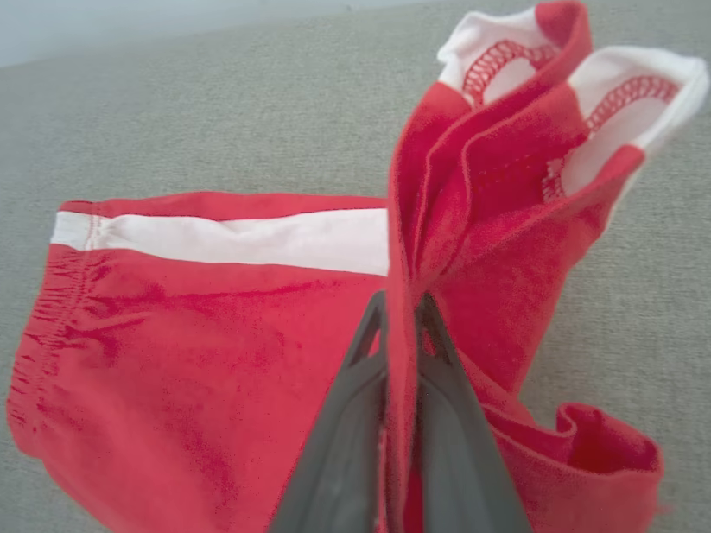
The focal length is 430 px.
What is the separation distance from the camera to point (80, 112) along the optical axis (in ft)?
1.020

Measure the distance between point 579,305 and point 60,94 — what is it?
0.377 meters

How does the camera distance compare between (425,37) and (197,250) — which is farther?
(425,37)

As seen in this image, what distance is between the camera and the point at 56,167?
0.287 meters

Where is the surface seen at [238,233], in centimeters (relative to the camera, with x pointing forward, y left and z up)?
(21.5, 5.6, 1.6)

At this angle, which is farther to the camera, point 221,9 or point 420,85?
point 221,9

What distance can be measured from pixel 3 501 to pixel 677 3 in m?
0.436

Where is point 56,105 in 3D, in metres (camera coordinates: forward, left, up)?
(0.324, 0.213, 0.115)

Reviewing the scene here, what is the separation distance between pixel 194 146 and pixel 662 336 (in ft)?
0.843

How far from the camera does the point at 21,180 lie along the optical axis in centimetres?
29.2

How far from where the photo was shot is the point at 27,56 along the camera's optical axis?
1.953 feet

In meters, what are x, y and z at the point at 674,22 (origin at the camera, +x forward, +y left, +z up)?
(0.210, -0.179, 0.139)

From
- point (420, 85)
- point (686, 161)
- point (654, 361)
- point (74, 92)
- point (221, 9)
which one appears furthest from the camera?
point (221, 9)

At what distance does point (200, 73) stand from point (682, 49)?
0.965 ft

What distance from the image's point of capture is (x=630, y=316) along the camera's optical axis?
154 millimetres

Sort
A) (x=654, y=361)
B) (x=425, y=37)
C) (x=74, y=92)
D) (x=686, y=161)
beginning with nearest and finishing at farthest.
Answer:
(x=654, y=361), (x=686, y=161), (x=425, y=37), (x=74, y=92)

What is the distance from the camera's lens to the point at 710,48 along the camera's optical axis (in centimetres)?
19.6

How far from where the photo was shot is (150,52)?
0.329 m

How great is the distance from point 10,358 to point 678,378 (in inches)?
12.04

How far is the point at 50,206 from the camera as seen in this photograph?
271 mm

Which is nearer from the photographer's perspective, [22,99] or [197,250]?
[197,250]

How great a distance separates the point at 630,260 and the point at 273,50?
0.254 meters

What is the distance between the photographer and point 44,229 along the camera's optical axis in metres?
0.264
